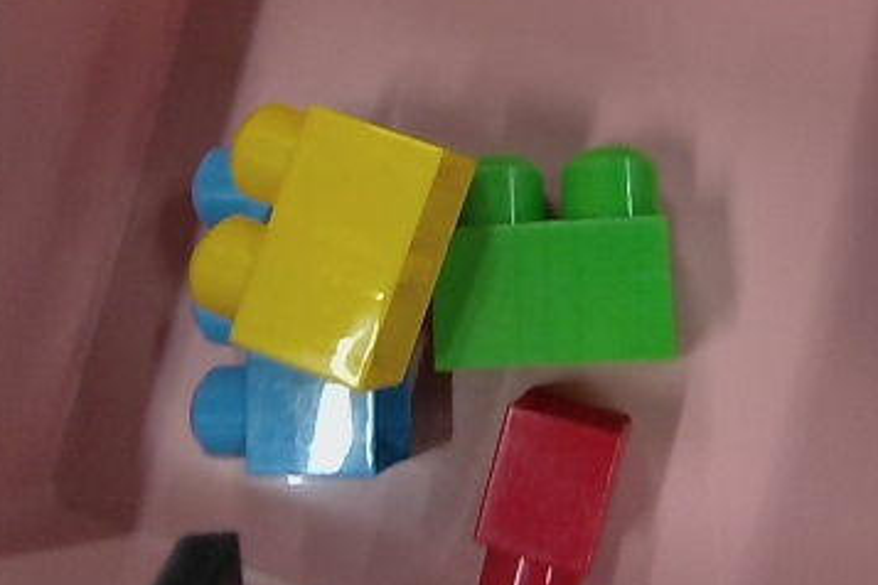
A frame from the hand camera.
If I wanted my jaws lined up with the yellow block at x=323, y=288, how far would I slide sideways, in mm?
Left by 55 mm
How much should the hand move up or down, in its own frame, to line up with the yellow block at x=323, y=288, in mm?
Up by 9 mm
What is the projected distance from the fingertips to the yellow block at x=323, y=288 along the approach direction, in mm?
119 mm
Tell me the along-axis distance from the gripper's tips to the red block at x=557, y=455. Report lengths in mm.
136 mm
